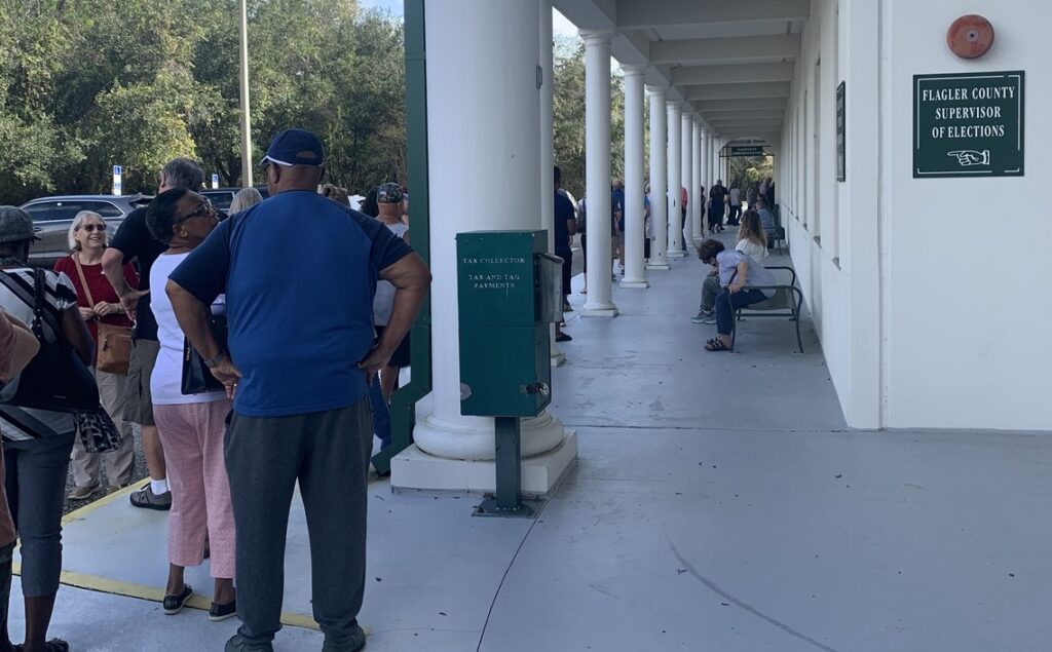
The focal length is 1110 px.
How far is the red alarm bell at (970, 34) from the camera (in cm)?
649.2
